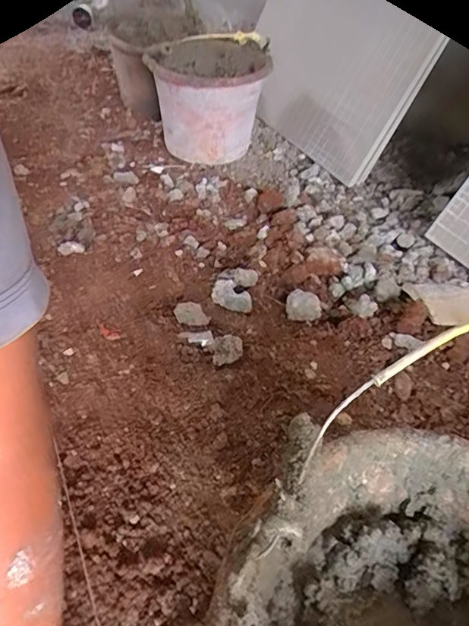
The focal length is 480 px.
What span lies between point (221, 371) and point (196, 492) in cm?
15.6

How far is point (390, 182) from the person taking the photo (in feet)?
3.289

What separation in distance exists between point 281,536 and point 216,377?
1.186ft

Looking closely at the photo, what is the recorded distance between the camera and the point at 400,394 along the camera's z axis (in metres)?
0.575

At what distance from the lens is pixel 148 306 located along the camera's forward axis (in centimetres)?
69.2

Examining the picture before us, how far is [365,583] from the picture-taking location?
0.319 meters

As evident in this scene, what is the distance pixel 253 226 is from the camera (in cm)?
86.0

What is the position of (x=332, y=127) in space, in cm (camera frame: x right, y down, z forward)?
(20.9, -39.9, 102.0)

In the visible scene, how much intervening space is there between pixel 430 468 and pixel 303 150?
91.0 cm

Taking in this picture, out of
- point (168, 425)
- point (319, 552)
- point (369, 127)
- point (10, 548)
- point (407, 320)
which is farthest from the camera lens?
point (369, 127)

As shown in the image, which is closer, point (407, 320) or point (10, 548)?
point (10, 548)

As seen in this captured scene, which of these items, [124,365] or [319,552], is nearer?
[319,552]

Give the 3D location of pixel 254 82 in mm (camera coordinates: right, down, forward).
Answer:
(40, -459, 946)

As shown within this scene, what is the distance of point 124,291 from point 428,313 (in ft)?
1.442

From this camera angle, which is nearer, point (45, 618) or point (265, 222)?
point (45, 618)

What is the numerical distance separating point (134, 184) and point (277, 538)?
839mm

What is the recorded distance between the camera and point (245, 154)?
1096 mm

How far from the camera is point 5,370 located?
20.9 cm

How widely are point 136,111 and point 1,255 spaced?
3.755 feet

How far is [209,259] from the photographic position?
2.558 feet

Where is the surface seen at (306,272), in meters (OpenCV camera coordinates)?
(0.111, -0.063, 0.738)

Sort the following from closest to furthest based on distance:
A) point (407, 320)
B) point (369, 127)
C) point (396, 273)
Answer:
point (407, 320), point (396, 273), point (369, 127)

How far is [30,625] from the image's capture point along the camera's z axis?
0.682ft
